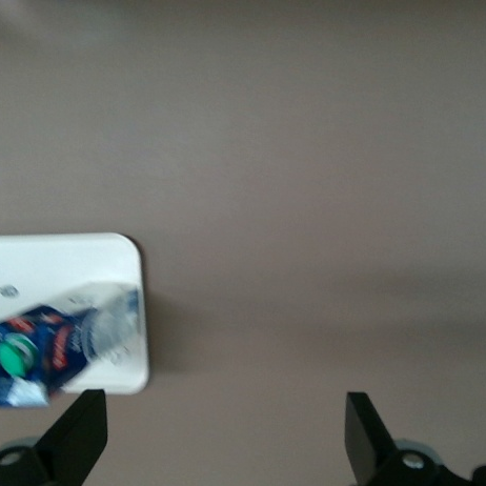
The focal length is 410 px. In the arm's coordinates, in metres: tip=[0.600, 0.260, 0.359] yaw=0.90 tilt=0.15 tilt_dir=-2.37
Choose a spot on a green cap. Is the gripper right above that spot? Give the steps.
Green cap: pixel (17, 352)
Going straight down, the gripper lands at: (287, 273)
Gap right in the picture ≈ -0.231 m
Gap up in the picture ≈ -0.045 m
Picture right, in the arm's axes = (cos(yaw), sin(yaw)) = (cos(0.90), sin(0.90)) = (0.622, 0.783)
Picture up, in the arm's axes = (-sin(yaw), cos(yaw)) = (-0.783, 0.622)
Move = gap right × picture right + gap up × picture up = -0.231 × (0.622, 0.783) + (-0.045) × (-0.783, 0.622) = (-0.108, -0.209) m
New position = tip + move = (0.600, 0.260) + (-0.108, -0.209) = (0.492, 0.051) m
Length of the move = √((-0.108)² + (-0.209)²) = 0.235 m
Lined up (within 0.02 m)? 0.235 ≥ 0.02, so no
